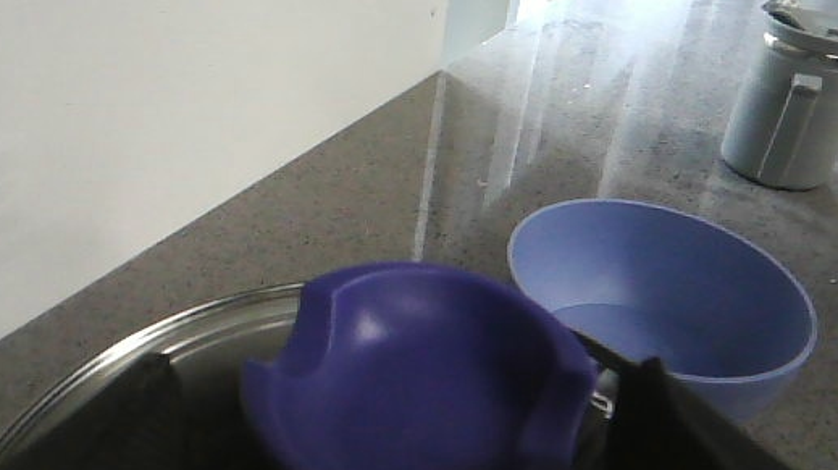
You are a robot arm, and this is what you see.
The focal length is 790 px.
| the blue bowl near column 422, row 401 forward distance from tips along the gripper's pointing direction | 1.5 cm |
